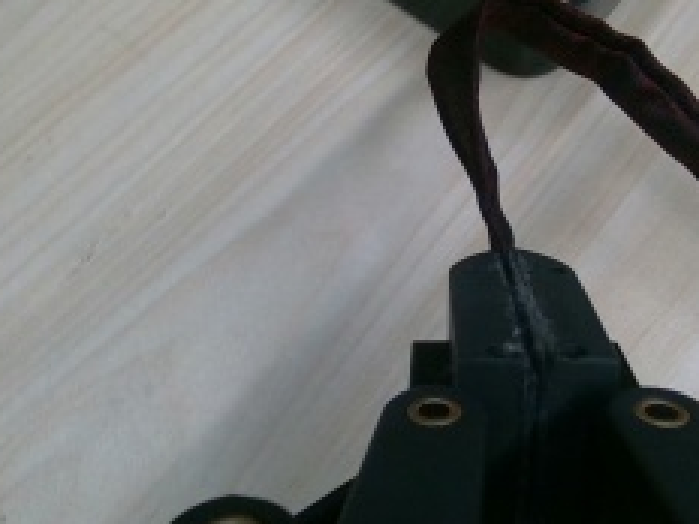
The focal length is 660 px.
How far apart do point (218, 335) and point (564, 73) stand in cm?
11.9

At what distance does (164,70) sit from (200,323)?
0.07m

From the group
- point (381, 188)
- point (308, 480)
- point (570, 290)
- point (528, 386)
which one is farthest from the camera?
point (381, 188)

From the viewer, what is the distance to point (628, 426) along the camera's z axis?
0.07 m

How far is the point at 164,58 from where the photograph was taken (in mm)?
195

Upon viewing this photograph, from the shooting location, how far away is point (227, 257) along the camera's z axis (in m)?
0.17

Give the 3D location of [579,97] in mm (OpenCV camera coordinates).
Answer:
(66, -47, 179)

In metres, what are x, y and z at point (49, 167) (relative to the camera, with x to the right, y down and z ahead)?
(-0.078, -0.025, 0.187)

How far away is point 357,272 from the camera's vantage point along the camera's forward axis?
169mm

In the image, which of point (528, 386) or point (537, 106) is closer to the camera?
point (528, 386)

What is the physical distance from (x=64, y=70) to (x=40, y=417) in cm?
9.5

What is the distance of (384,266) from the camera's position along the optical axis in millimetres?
169

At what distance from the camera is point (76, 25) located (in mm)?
201

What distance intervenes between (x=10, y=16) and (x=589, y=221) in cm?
17.4

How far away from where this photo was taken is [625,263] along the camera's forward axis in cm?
16.3

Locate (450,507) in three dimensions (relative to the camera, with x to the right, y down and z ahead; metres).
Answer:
(0.009, 0.023, 0.059)

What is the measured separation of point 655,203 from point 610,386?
0.11 m

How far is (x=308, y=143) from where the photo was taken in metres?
0.18

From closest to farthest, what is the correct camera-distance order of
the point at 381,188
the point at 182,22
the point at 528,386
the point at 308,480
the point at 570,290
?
1. the point at 528,386
2. the point at 570,290
3. the point at 308,480
4. the point at 381,188
5. the point at 182,22

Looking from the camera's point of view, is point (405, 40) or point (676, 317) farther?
point (405, 40)

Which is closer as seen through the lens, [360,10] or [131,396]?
[131,396]

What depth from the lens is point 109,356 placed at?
169 mm
